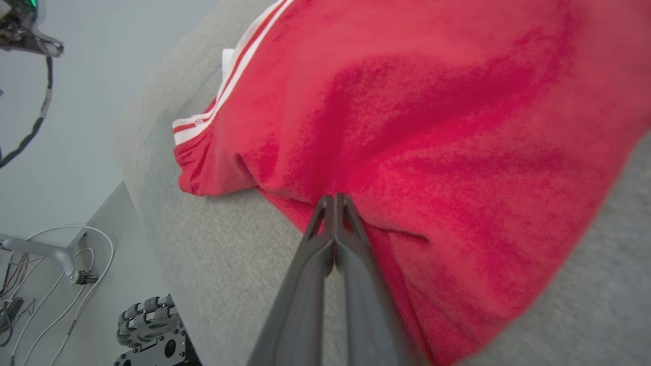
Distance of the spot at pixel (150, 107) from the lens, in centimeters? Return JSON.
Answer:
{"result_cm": 28.2}
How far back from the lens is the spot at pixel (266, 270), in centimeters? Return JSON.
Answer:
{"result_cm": 11.8}
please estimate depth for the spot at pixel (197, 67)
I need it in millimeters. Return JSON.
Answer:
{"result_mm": 267}
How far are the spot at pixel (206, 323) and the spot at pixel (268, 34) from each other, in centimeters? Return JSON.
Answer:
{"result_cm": 17.0}
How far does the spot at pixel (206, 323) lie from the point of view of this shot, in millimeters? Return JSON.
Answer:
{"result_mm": 123}
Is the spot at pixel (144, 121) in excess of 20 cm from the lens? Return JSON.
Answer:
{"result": true}
